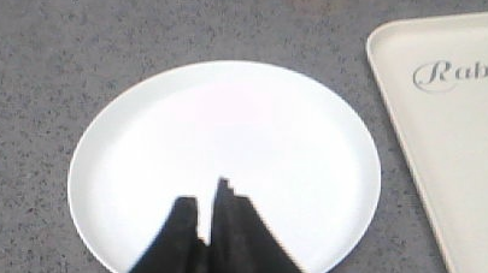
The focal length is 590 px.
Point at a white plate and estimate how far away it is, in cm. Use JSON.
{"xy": [258, 125], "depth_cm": 40.1}
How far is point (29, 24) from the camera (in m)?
0.51
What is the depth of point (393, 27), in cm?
44.4
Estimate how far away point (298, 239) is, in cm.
33.4
